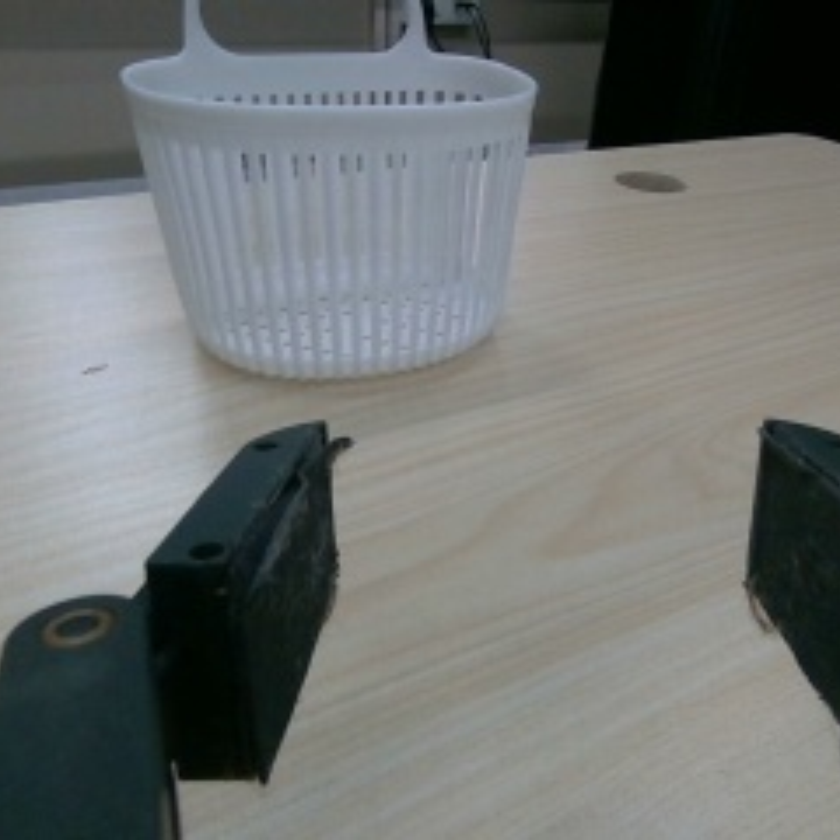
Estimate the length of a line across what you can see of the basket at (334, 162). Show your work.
Physical size ≈ 12.0 cm
Edge pixels: (152, 189), (516, 189)
Apparent size = 516 − 152 = 364 px
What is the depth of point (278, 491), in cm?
8.4
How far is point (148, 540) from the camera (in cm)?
20.0
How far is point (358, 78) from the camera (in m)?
0.295
